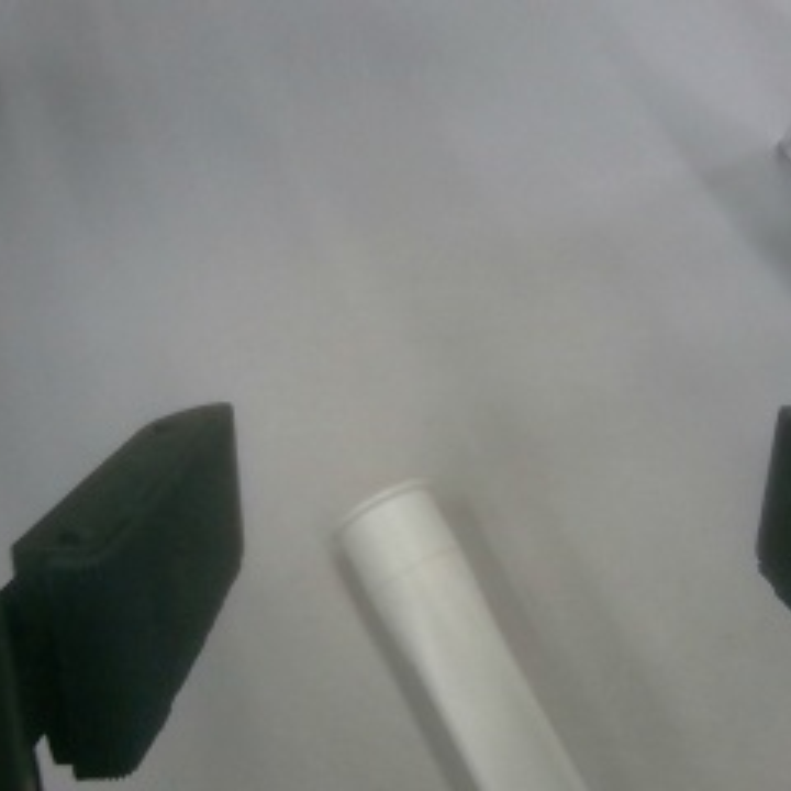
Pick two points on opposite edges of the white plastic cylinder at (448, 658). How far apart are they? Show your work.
Physical span ≈ 1.8 cm
Endpoints: (419, 674), (495, 634)
Span in pixels = √((495 − 419)² + (674 − 634)²) = 86 px
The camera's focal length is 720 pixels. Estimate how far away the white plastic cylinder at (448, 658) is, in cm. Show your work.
Distance from the camera = focal length × physical span / span in pixels = 720 × 1.8 / 86 = 15.1 cm
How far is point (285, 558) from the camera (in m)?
0.182
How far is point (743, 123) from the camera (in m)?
0.233
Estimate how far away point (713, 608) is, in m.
0.174
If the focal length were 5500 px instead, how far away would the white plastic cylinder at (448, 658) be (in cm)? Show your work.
Distance from the camera = focal length × physical span / span in pixels = 5500 × 1.8 / 86 = 115.1 cm
